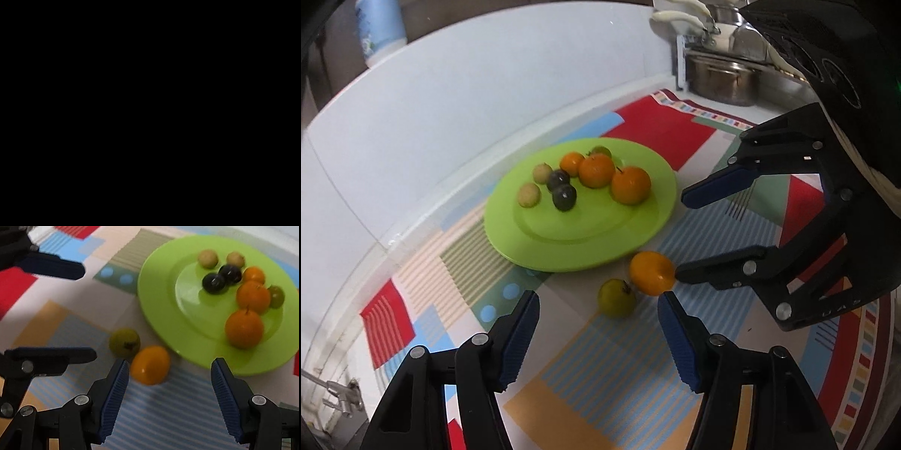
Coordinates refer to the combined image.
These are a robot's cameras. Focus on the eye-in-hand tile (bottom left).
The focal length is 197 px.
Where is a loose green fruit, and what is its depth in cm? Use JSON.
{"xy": [124, 343], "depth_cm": 17.0}
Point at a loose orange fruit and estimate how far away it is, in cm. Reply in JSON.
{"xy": [150, 365], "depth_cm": 15.7}
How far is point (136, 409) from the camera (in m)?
0.156
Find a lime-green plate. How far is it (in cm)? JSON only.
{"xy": [196, 339], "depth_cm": 19.0}
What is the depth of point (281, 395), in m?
0.170
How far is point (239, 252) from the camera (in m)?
0.280
